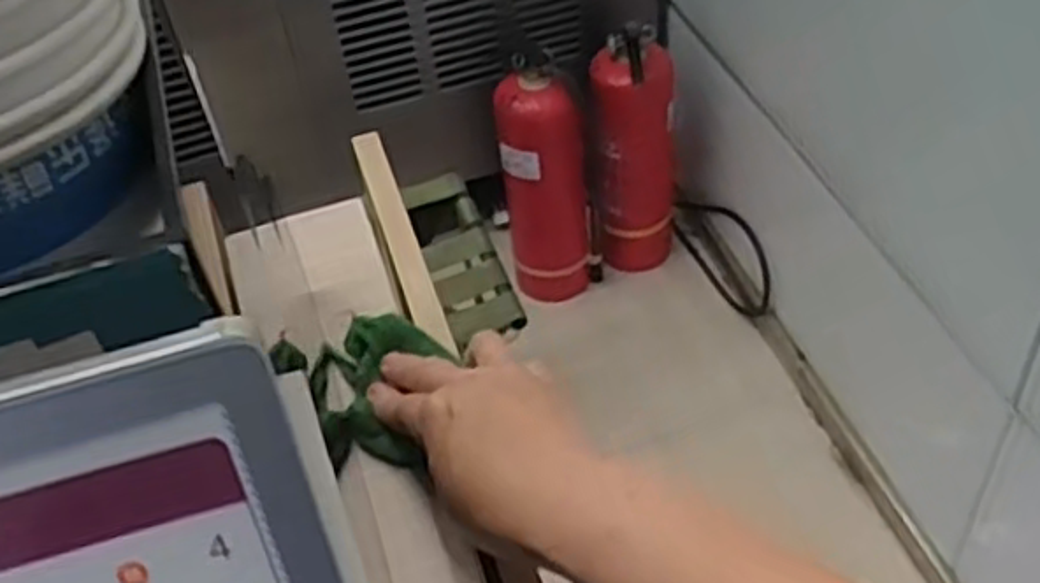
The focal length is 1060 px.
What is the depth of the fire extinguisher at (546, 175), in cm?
160.4
